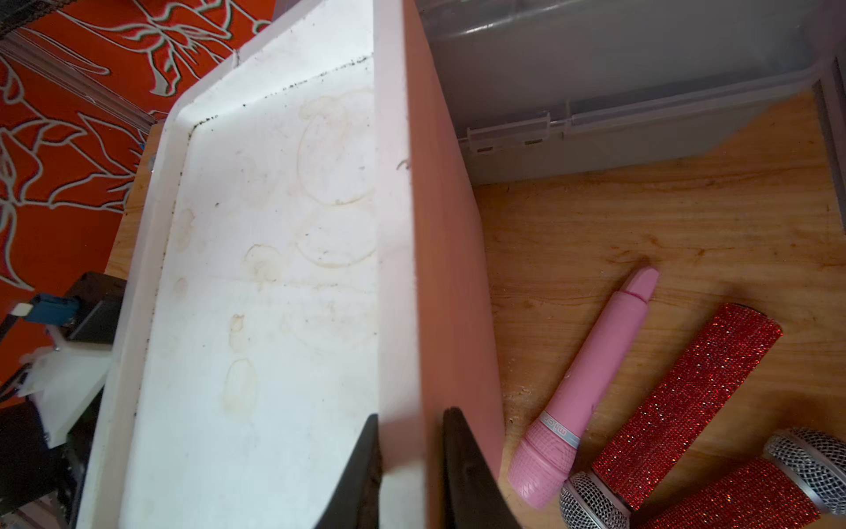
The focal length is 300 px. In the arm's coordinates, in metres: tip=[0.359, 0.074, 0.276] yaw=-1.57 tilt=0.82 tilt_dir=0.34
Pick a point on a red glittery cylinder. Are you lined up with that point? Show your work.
Red glittery cylinder: pixel (724, 353)
Where the gripper would land if lowered vertically: (418, 427)
Error right in the image ~ 0.190 m
Error up in the image ~ 0.026 m
Image right, in the arm's axes = (cos(yaw), sin(yaw)) = (cos(-1.57), sin(-1.57)) = (0.001, -1.000)
Image up, in the arm's axes = (-sin(yaw), cos(yaw)) = (1.000, 0.001)
Move = error right * image right + error up * image up = 0.190 * (0.001, -1.000) + 0.026 * (1.000, 0.001) = (0.026, -0.190) m
Goal = tip + move = (0.359, 0.074) + (0.026, -0.190) = (0.385, -0.116) m
Distance to move = sqrt(0.026**2 + (-0.190)**2) = 0.192 m
Lined up (within 0.02 m)? 0.192 >= 0.02, so no
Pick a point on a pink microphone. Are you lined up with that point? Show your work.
Pink microphone: pixel (544, 454)
Where the gripper would land if lowered vertically: (418, 427)
Error right in the image ~ 0.043 m
Error up in the image ~ -0.055 m
Image right, in the arm's axes = (cos(yaw), sin(yaw)) = (cos(-1.57), sin(-1.57)) = (0.001, -1.000)
Image up, in the arm's axes = (-sin(yaw), cos(yaw)) = (1.000, 0.001)
Move = error right * image right + error up * image up = 0.043 * (0.001, -1.000) + (-0.055) * (1.000, 0.001) = (-0.055, -0.043) m
Goal = tip + move = (0.359, 0.074) + (-0.055, -0.043) = (0.304, 0.031) m
Distance to move = sqrt((-0.055)**2 + (-0.043)**2) = 0.070 m
Lined up (within 0.02 m)? 0.070 >= 0.02, so no
